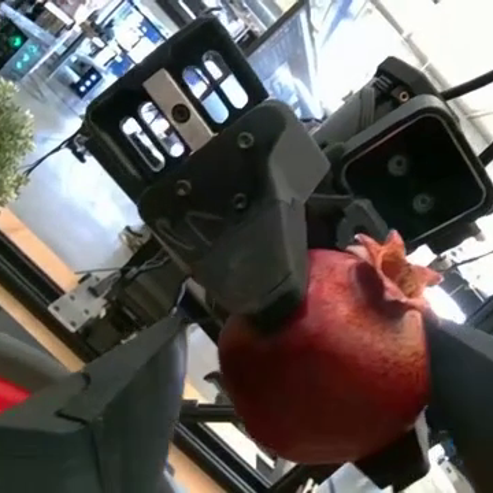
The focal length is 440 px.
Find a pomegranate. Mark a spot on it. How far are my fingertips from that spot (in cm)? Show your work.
Where the fingertips would meet: at (301, 328), depth ≈ 11.0 cm
Pomegranate: at (325, 358), depth ≈ 8.4 cm
Ahead = object depth − fingertip depth = 8.4 − 11.0 = -2.6 cm
Right of the fingertips ≈ 0.2 cm
Down from the fingertips ≈ 0.1 cm
Total distance = √(ahead² + right² + down²) = √((-2.6)² + 0.2² + 0.1²) = 2.6 cm
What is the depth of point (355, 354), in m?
0.084
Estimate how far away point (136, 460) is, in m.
0.074
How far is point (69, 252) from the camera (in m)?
2.639
